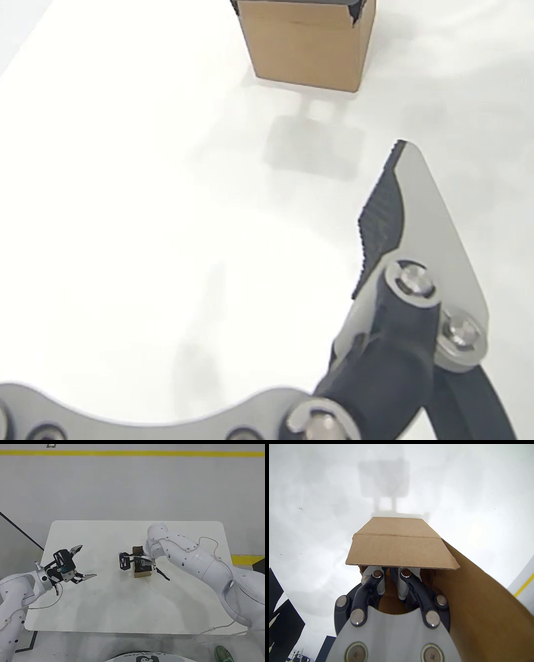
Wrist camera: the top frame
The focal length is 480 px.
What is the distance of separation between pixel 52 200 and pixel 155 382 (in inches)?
6.74

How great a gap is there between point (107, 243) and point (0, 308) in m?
0.11

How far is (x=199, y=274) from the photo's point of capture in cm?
35.8

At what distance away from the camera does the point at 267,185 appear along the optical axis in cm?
37.0

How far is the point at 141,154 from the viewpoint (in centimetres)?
39.2

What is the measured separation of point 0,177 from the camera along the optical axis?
40.3 cm

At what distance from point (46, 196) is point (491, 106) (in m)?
0.35

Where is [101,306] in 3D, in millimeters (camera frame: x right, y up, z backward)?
(-123, -67, -359)

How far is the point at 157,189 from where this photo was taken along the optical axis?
38.1cm

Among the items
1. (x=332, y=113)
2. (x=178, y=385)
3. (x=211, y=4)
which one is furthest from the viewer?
(x=211, y=4)

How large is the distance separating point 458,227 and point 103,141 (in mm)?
276

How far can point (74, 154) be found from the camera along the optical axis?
1.315 ft

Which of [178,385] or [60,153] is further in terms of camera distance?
[60,153]

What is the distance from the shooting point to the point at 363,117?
375 millimetres

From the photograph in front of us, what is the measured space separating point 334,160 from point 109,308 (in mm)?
202

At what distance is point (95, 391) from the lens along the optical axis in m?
0.34

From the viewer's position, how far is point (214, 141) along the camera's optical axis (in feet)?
1.27

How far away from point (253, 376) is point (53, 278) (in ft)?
0.56

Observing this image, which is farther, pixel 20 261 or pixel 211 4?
pixel 211 4

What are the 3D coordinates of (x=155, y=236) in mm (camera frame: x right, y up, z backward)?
(-85, -14, -370)

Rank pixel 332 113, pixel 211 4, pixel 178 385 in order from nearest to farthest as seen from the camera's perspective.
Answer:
pixel 178 385
pixel 332 113
pixel 211 4

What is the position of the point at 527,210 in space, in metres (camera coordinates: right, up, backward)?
(0.161, 0.009, -0.342)

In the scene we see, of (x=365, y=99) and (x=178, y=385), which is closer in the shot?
(x=178, y=385)
